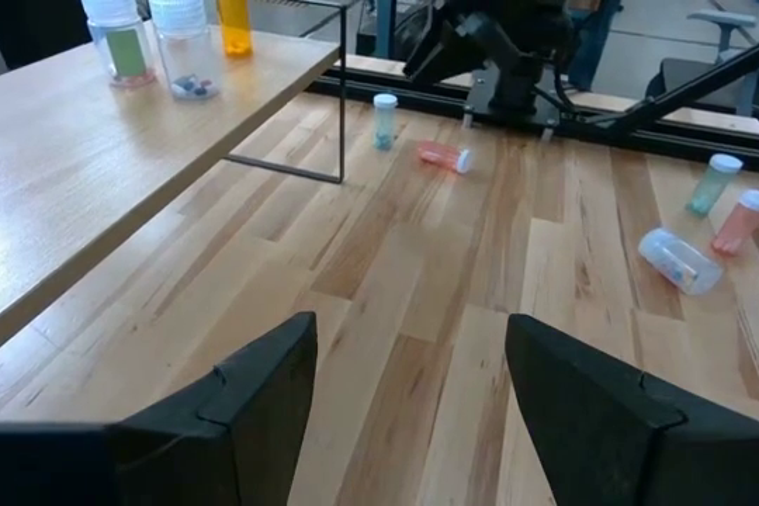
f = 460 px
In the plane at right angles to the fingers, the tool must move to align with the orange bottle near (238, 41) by 12.6 cm to the left and 9.4 cm up.
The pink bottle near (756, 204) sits 43.6 cm from the gripper's fingertips.
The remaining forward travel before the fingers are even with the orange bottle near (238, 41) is 30.9 cm.
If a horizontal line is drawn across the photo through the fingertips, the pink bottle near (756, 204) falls above it.
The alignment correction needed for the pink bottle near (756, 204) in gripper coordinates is 32.1 cm to the right and 3.6 cm down.
